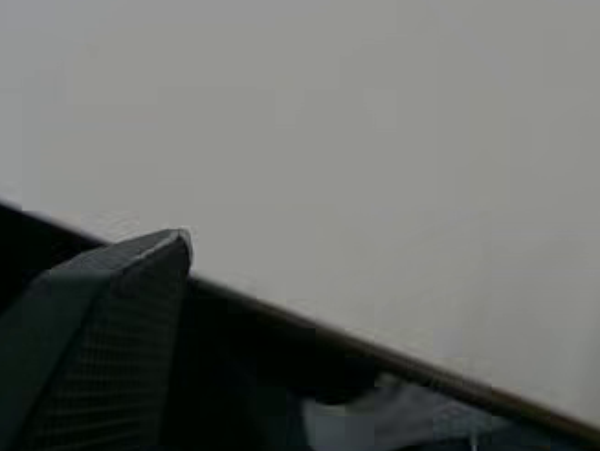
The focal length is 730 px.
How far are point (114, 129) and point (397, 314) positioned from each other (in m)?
0.102

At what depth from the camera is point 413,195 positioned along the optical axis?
17.2 cm

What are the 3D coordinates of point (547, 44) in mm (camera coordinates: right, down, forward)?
(72, -53, 202)

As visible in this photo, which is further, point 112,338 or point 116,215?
point 116,215

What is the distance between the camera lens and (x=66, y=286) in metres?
0.078

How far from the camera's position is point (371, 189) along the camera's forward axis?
0.577 feet

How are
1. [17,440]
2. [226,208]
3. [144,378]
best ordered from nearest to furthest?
[17,440]
[144,378]
[226,208]

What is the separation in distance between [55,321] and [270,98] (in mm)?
142

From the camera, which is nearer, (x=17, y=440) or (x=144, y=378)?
(x=17, y=440)

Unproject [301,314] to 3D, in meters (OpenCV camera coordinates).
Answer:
(0.001, 0.019, 0.155)

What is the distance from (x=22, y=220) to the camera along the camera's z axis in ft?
0.641

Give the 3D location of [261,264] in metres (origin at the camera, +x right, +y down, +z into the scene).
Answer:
(-0.008, 0.009, 0.166)

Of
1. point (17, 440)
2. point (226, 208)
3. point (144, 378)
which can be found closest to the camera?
point (17, 440)

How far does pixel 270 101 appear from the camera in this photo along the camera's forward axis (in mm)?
205

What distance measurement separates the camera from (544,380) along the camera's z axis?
0.135m

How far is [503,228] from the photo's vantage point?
161 millimetres

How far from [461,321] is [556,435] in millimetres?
28

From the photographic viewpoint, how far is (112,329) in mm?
77

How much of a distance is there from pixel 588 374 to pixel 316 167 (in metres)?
0.083

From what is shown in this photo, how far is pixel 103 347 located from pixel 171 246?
2.7 centimetres

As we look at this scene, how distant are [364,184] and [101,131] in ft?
0.258

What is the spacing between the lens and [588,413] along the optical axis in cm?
12.9
